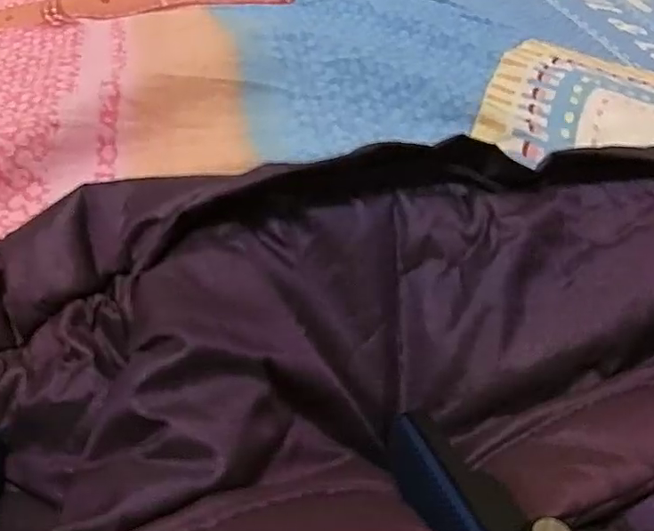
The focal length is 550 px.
Is the spot at pixel column 244, row 496 in excess of 20 cm from the lens? Format: JSON

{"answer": false}

Measure the spot at pixel column 280, row 141 to the spot at pixel column 440, row 302, straight line. Report lengths in centimeters. Format: JSON

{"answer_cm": 9}

i need the depth for the spot at pixel column 440, row 302
Report lengths in centimeters. Format: JSON

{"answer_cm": 15}

camera distance: the spot at pixel column 280, row 141 less than the spot at pixel column 528, row 279? Format: JSON

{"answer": false}

What is the depth value of the spot at pixel column 68, row 397, in centimeters? Format: JSON

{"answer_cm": 11}

